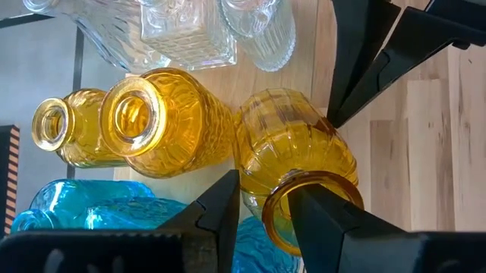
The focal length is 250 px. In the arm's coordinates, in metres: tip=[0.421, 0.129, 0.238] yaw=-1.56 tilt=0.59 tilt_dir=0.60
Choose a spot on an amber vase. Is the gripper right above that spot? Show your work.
Amber vase: at (292, 152)
Where the gripper would land: (267, 181)
Error right in the picture ≈ 0.013 m
Error up in the picture ≈ 0.012 m
Picture right, in the arm's axes = (cos(yaw), sin(yaw)) = (cos(-1.56), sin(-1.56)) = (0.011, -1.000)
Picture up, in the arm's axes = (-sin(yaw), cos(yaw)) = (1.000, 0.011)
Move = error right × picture right + error up × picture up = 0.013 × (0.011, -1.000) + 0.012 × (1.000, 0.011) = (0.012, -0.013) m
Target = tip + move = (0.421, 0.129) + (0.012, -0.013) = (0.433, 0.116) m
Length of the move = √(0.012² + (-0.013)²) = 0.018 m
Lined up (within 0.02 m)? 0.018 < 0.02, so yes
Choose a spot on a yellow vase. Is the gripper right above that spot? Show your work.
Yellow vase: at (165, 125)
Where the gripper would land: (267, 181)
Error right in the picture ≈ -0.055 m
Error up in the picture ≈ 0.029 m
Picture right, in the arm's axes = (cos(yaw), sin(yaw)) = (cos(-1.56), sin(-1.56)) = (0.011, -1.000)
Picture up, in the arm's axes = (-sin(yaw), cos(yaw)) = (1.000, 0.011)
Move = error right × picture right + error up × picture up = -0.055 × (0.011, -1.000) + 0.029 × (1.000, 0.011) = (0.028, 0.055) m
Target = tip + move = (0.421, 0.129) + (0.028, 0.055) = (0.449, 0.184) m
Length of the move = √(0.028² + 0.055²) = 0.062 m
Lined up (within 0.02 m)? 0.062 ≥ 0.02, so no
